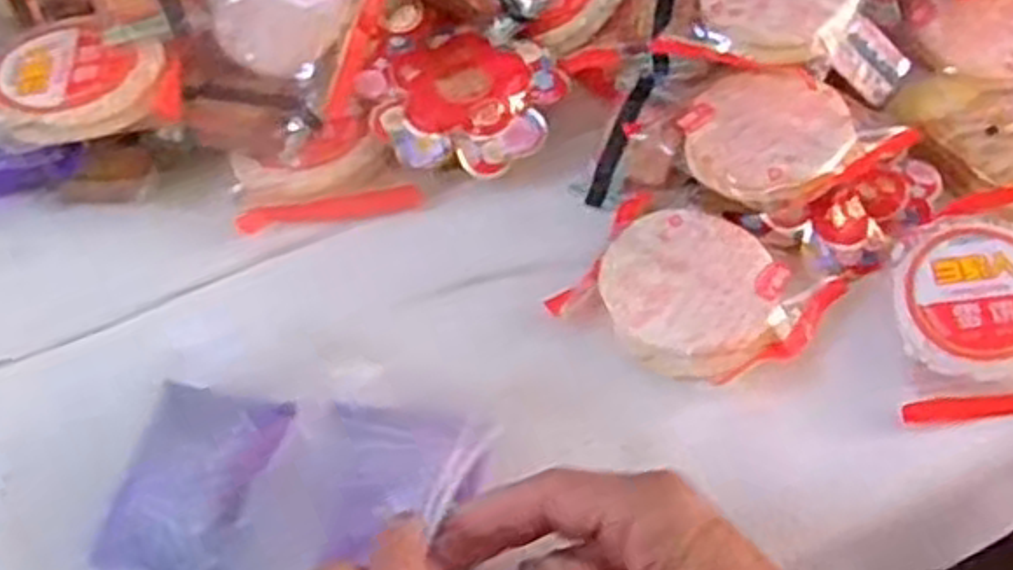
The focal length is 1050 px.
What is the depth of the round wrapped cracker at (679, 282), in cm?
47.7
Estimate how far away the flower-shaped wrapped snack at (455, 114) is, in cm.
52.8
